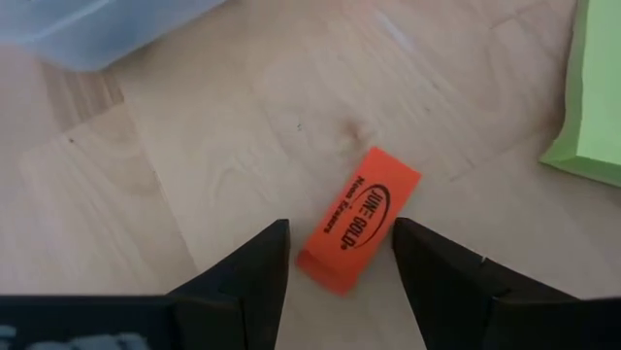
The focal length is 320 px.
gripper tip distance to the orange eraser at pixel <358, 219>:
0.009 m.
